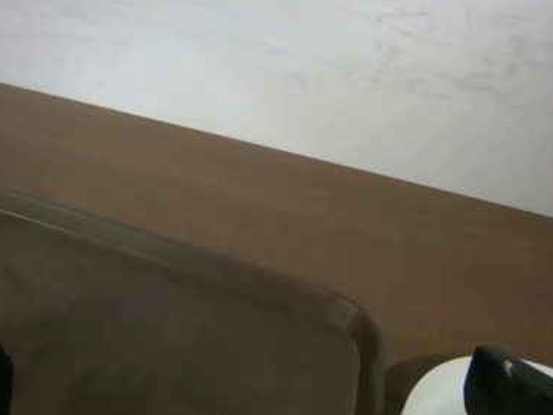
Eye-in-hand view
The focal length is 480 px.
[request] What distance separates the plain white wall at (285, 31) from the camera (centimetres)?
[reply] 57.6 centimetres.
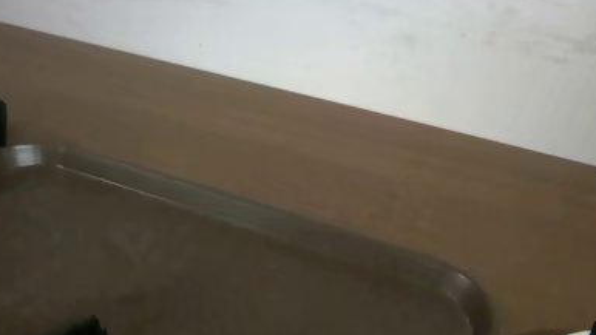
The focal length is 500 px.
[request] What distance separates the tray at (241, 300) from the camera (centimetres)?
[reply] 32.9 centimetres.
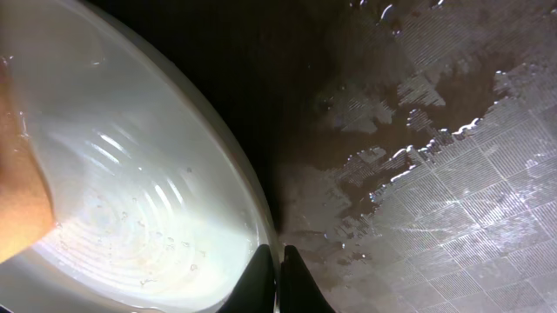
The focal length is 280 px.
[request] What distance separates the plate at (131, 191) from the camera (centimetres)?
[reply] 11.5 centimetres.
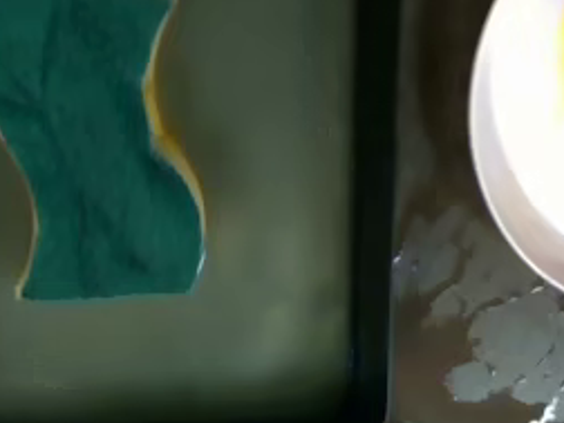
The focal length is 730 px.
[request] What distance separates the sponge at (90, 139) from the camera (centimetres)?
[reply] 26.7 centimetres.
